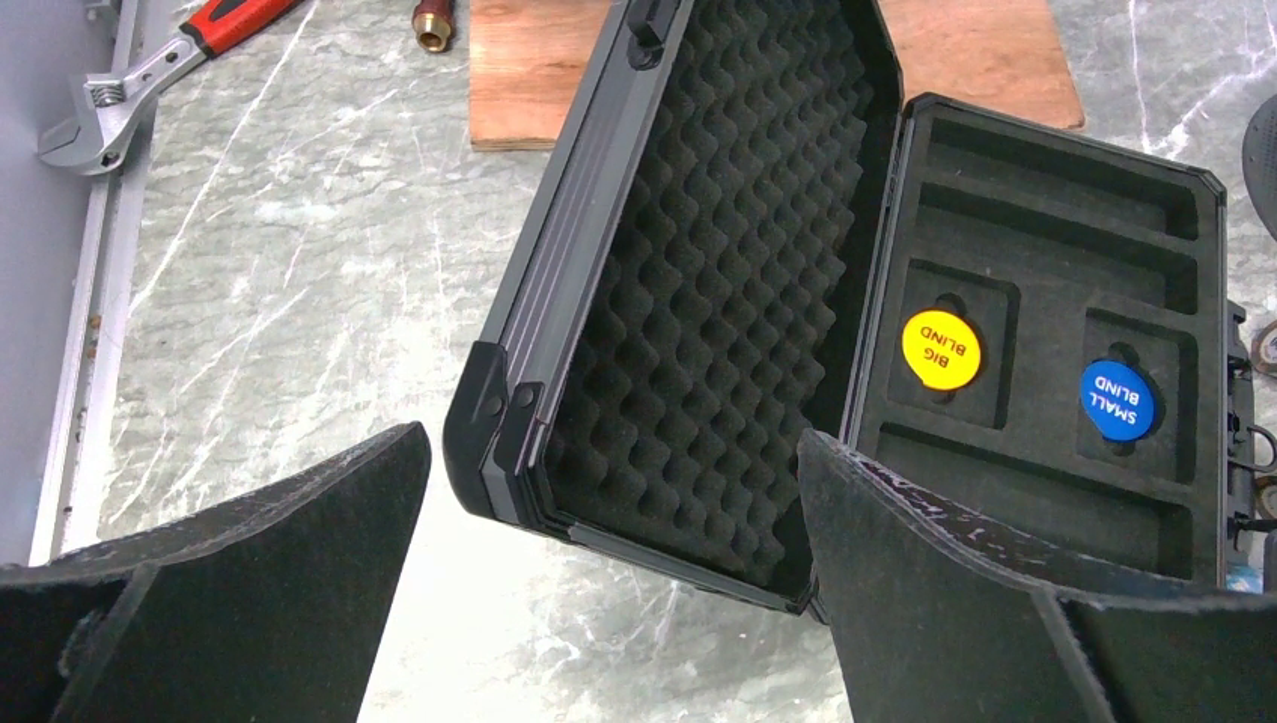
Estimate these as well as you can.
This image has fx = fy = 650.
In this picture, how far from the camera is the lid located at <707, 302>? The lid located at <707, 302> lies at roughly 275 mm from the camera.
the small blind disc located at <1118, 399>, width The physical width of the small blind disc located at <1118, 399> comes out to 50 mm.
Guess how far the big blind disc located at <940, 350> is from the lens. The distance between the camera and the big blind disc located at <940, 350> comes out to 380 mm.
Estimate depth: the small blind disc located at <1118, 399>. From the viewpoint of this photo, the small blind disc located at <1118, 399> is 377 mm away.
